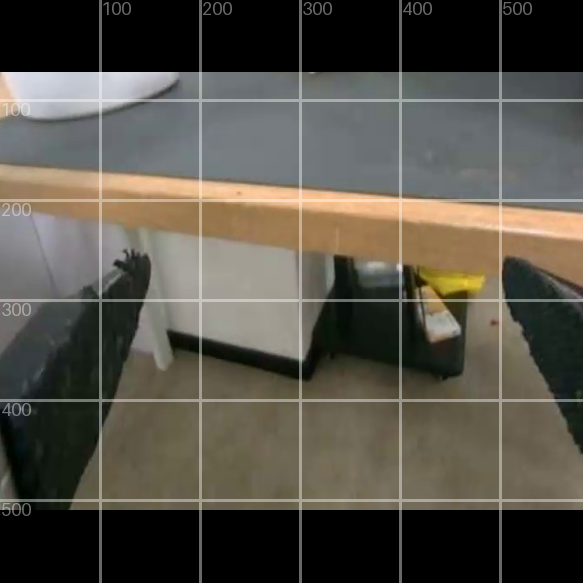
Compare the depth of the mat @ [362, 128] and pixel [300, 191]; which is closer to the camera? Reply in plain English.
Pixel [300, 191] sits closer.
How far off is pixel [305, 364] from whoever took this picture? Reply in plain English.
About 1376 mm from the camera.
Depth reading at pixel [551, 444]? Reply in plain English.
1126 mm or so.
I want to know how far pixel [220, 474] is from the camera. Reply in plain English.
It's roughly 1174 mm from the lens.
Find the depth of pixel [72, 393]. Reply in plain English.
Around 88 mm.
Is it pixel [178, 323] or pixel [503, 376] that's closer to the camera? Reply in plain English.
Pixel [503, 376] sits closer.
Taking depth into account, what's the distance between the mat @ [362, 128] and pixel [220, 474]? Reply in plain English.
Somewhere around 997 mm.
